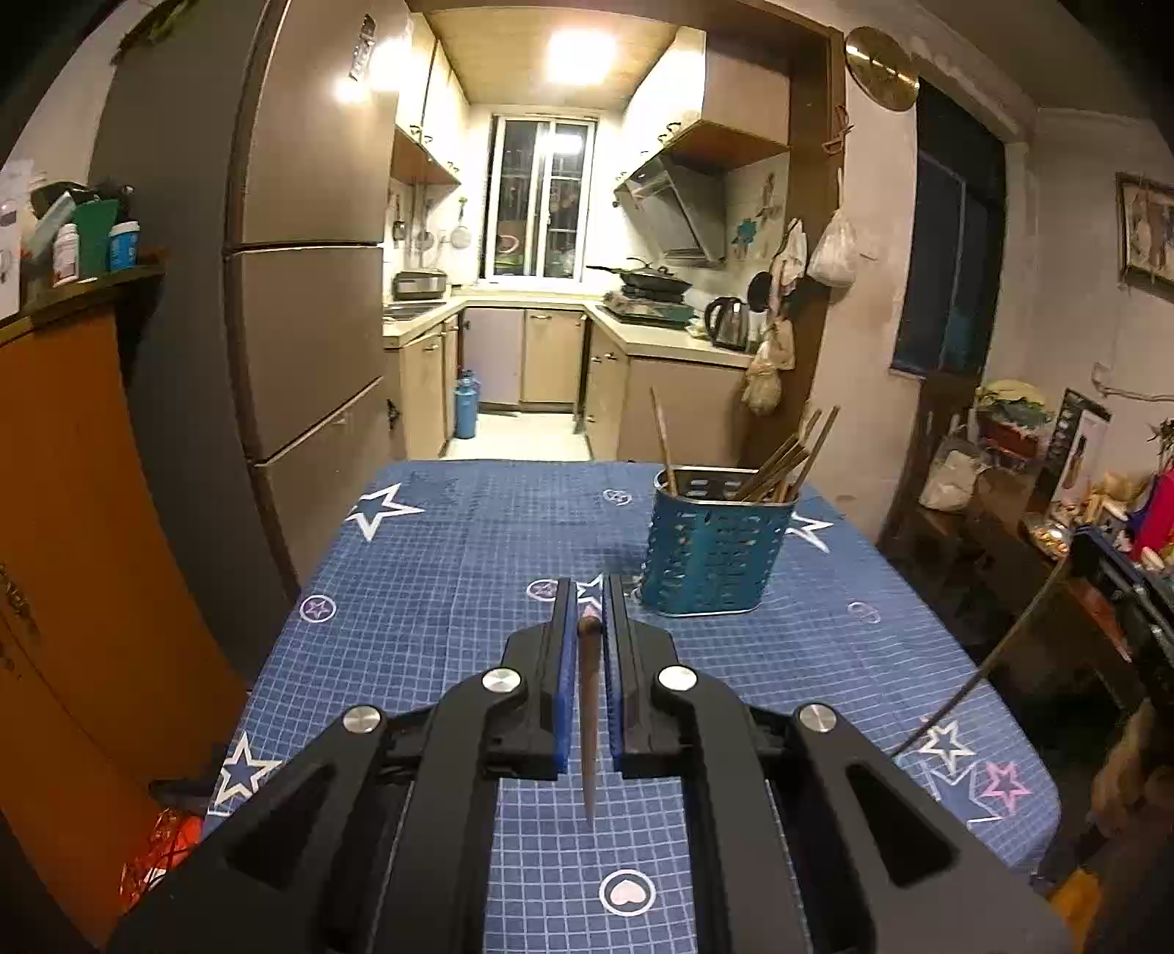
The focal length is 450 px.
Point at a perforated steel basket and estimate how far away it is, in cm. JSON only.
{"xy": [711, 555], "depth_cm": 43.0}
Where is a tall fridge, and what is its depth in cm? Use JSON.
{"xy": [266, 439], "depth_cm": 59.8}
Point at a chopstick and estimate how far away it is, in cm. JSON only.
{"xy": [670, 478], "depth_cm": 43.1}
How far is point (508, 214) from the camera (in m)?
2.916
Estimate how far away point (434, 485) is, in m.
0.668
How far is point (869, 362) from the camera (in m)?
1.335
